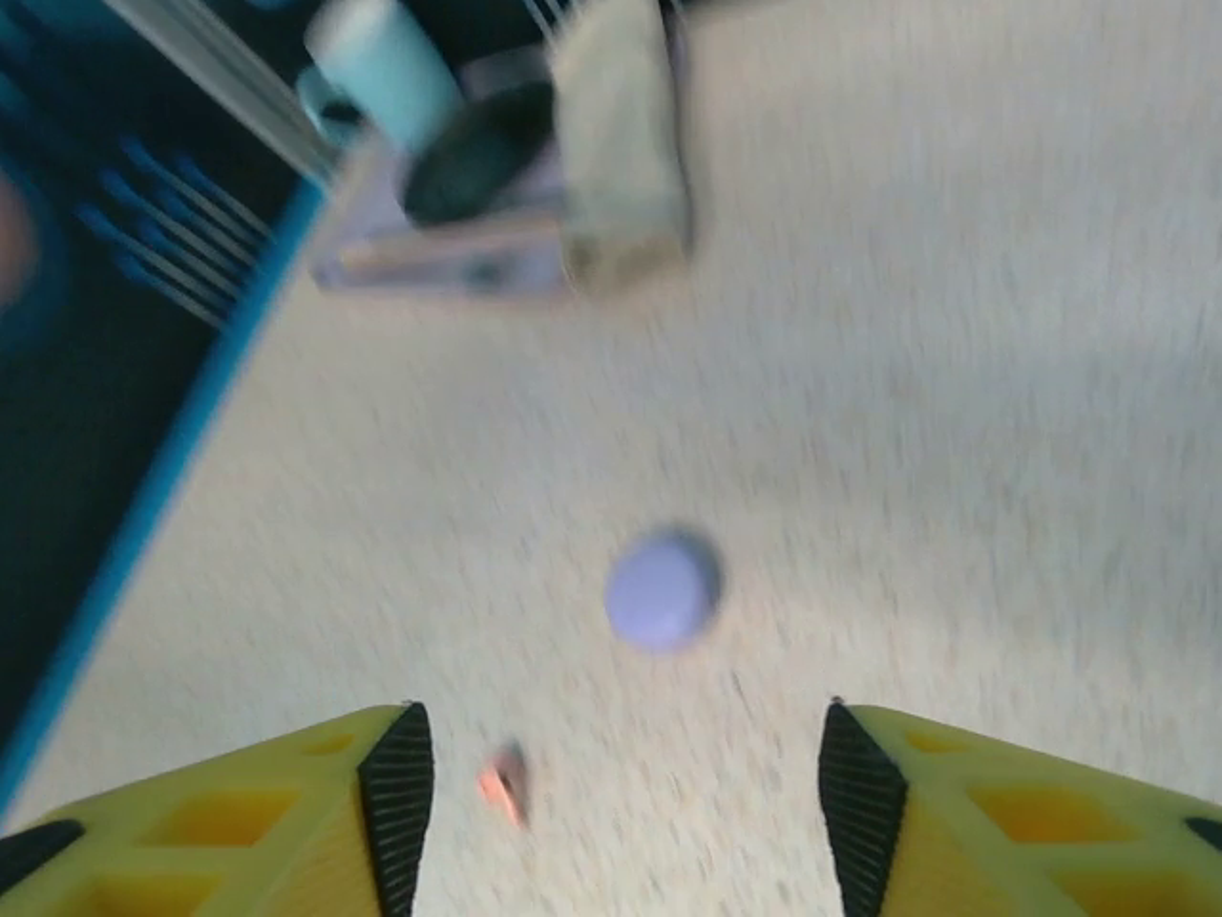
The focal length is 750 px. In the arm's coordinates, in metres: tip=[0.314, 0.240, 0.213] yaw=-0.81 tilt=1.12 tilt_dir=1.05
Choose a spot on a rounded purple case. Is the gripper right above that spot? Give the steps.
Rounded purple case: pixel (663, 587)
Where the gripper would land: (938, 869)
Offset right in the picture ~ -0.083 m
Offset up in the picture ~ 0.108 m
Picture right, in the arm's axes = (cos(yaw), sin(yaw)) = (cos(-0.81), sin(-0.81)) = (0.689, -0.724)
Picture up, in the arm's axes = (-sin(yaw), cos(yaw)) = (0.724, 0.689)
Move = offset right * picture right + offset up * picture up = -0.083 * (0.689, -0.724) + 0.108 * (0.724, 0.689) = (0.021, 0.135) m
New position = tip + move = (0.314, 0.240) + (0.021, 0.135) = (0.335, 0.375) m
Length of the move = sqrt(0.021**2 + 0.135**2) = 0.137 m
Lined up (within 0.02 m)? 0.137 >= 0.02, so no
